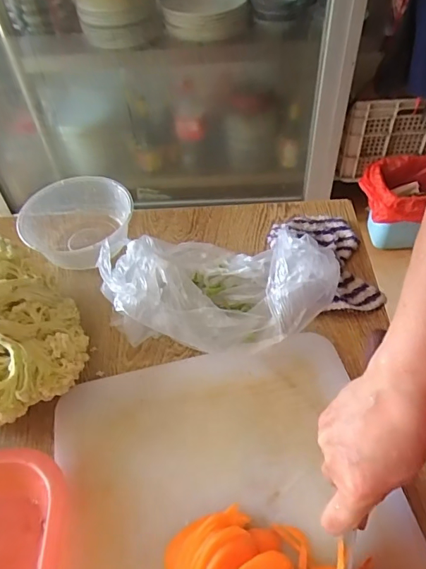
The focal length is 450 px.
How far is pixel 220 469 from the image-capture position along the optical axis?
15.96 inches

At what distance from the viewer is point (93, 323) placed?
1.732 feet

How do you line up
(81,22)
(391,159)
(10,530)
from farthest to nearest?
(391,159) → (81,22) → (10,530)

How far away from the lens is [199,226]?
0.621 metres

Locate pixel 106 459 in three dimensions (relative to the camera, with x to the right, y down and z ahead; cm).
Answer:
(-9.7, 15.8, 40.6)

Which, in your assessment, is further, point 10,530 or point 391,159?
point 391,159

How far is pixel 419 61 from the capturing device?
114.2 cm

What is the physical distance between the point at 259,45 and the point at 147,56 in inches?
11.40

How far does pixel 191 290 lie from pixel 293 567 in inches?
9.99

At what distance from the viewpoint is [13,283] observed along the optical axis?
445 mm

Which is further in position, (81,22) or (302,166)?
(302,166)

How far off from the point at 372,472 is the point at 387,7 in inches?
49.86

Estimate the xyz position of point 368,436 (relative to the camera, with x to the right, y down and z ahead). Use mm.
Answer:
(105, 102, 302)

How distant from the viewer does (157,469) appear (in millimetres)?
403

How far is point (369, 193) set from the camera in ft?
4.367

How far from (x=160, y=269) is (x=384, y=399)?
0.821 feet

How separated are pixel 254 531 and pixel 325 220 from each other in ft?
1.272

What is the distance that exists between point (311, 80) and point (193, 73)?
0.330 meters

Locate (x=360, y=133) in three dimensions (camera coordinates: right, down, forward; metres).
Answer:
(0.425, -0.435, 1.289)

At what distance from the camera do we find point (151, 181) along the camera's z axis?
1484mm

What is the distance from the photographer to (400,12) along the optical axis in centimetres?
110.5

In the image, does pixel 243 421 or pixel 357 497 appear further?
pixel 243 421

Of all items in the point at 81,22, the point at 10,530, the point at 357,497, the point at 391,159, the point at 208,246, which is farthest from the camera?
the point at 391,159
